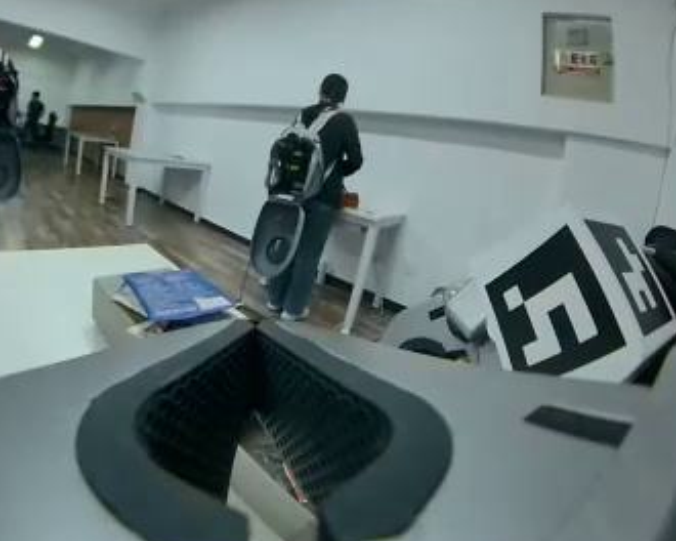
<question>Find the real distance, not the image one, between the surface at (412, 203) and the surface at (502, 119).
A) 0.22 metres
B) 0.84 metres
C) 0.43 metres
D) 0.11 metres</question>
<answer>B)</answer>
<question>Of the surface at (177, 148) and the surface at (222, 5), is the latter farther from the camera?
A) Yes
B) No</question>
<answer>B)</answer>
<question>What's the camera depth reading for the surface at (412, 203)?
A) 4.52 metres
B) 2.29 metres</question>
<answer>B)</answer>
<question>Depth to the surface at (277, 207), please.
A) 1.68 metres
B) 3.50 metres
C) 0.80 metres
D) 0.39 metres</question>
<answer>A)</answer>
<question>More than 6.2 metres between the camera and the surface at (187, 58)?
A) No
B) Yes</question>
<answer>A)</answer>
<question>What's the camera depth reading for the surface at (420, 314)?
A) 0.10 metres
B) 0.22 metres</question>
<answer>B)</answer>
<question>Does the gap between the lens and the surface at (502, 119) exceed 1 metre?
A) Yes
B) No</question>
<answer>A)</answer>
